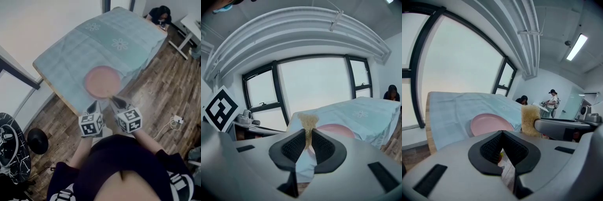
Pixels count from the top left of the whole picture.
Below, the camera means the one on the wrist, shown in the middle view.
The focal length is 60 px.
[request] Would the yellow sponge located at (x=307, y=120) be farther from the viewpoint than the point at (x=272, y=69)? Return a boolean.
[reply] false
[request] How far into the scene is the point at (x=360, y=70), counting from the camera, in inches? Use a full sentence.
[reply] The camera is separated from the point at (x=360, y=70) by 41.1 inches.
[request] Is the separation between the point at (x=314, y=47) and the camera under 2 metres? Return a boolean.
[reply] true
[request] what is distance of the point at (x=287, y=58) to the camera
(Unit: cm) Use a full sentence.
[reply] The point at (x=287, y=58) sits 106.8 centimetres from the camera.
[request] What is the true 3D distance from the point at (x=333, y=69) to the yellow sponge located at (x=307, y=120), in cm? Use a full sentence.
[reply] The point at (x=333, y=69) and the yellow sponge located at (x=307, y=120) are 144.0 centimetres apart.
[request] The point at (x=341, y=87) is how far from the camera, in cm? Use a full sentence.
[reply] The distance from the camera to the point at (x=341, y=87) is 116.9 centimetres.
